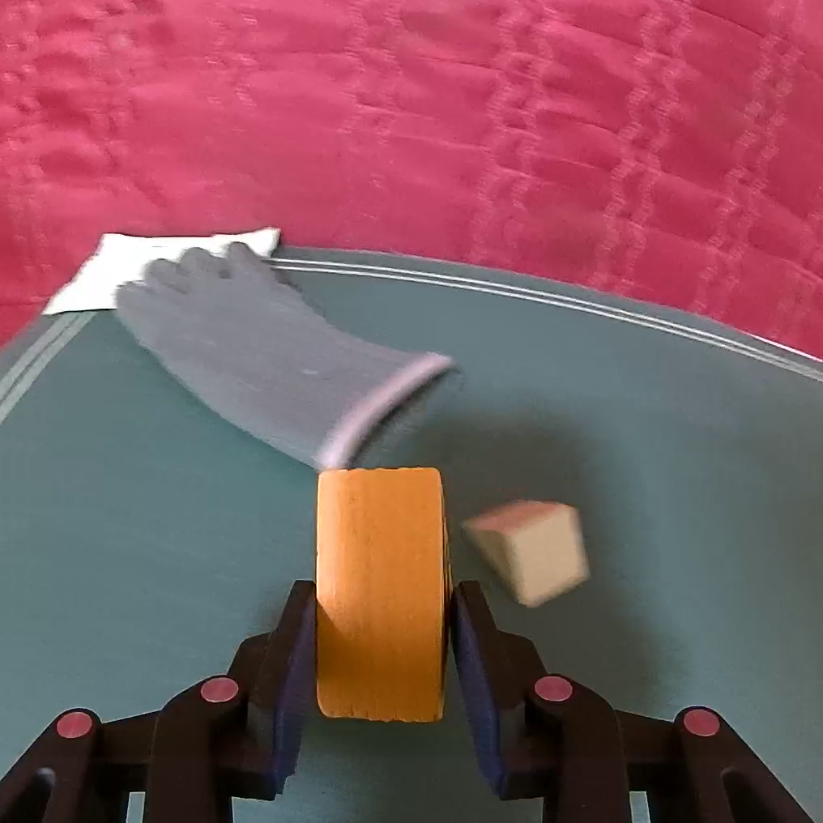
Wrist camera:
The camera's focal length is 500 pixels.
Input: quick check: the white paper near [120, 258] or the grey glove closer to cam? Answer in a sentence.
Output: The white paper near [120, 258] and the grey glove differ in depth, and the closer of them is the grey glove.
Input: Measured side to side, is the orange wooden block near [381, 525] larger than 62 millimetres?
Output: no
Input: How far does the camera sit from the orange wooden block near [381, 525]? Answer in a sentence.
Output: Seen from the camera, the orange wooden block near [381, 525] lies at a depth of 110 millimetres.
